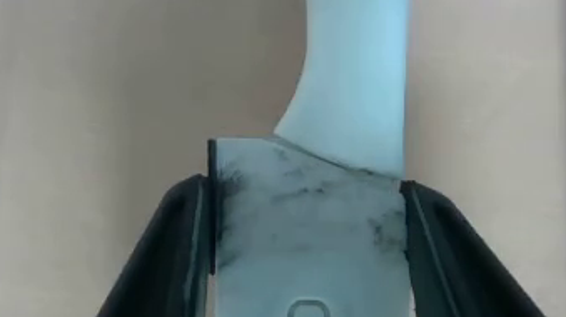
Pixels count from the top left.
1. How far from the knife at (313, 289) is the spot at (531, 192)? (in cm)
10
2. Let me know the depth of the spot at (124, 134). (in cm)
18
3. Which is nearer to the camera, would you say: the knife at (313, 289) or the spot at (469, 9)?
knife at (313, 289)
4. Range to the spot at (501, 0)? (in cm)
20
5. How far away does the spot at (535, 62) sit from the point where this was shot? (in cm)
19
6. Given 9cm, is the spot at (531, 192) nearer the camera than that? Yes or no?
no
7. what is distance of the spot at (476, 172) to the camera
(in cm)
18
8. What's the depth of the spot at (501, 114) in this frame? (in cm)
19
